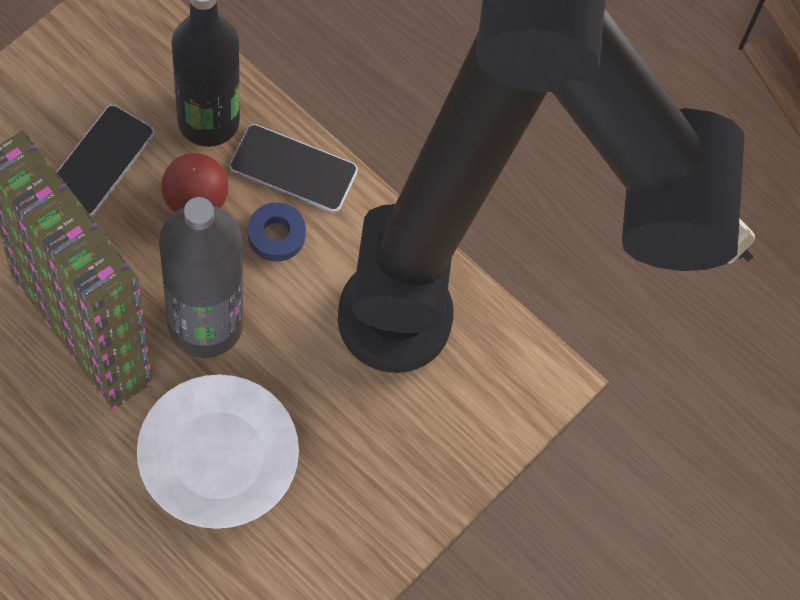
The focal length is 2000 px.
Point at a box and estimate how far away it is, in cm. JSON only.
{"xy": [72, 273], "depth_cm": 200.7}
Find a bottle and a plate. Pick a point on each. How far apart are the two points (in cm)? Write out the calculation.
Bottle: pixel (206, 75), depth ~ 225.8 cm
Plate: pixel (217, 451), depth ~ 227.3 cm
Offset in the image plane ~ 42.5 cm
Depth offset = 227.3 - 225.8 = 1.5 cm
Distance = sqrt(offset in the image plane**2 + depth offset**2) = sqrt(42.5**2 + 1.5**2) = 42.5 cm
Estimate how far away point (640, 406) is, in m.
3.290
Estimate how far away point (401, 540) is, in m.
2.252
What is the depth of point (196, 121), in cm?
236.5
